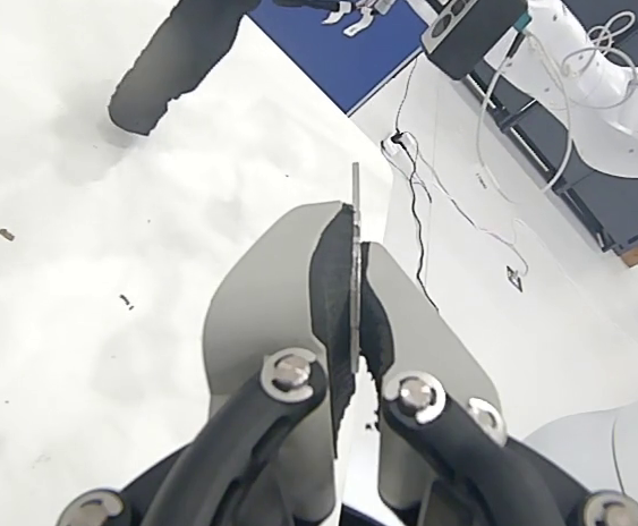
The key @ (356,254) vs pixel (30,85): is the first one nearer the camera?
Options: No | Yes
Yes
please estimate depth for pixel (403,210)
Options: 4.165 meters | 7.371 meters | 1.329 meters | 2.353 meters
2.353 meters
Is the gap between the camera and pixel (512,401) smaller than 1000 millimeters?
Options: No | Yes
No
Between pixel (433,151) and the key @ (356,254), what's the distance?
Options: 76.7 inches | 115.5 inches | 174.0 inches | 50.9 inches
115.5 inches
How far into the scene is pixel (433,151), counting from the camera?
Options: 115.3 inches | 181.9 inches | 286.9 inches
115.3 inches
